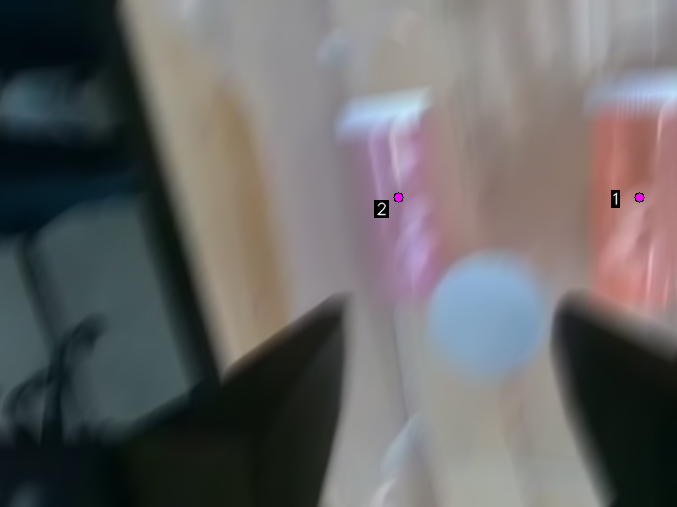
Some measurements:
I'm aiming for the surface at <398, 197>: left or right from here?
It's left for the surface at <398, 197>.

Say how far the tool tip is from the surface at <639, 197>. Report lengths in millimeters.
Around 84mm, I'd say.

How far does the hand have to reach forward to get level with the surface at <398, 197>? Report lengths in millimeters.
Around 86mm forward.

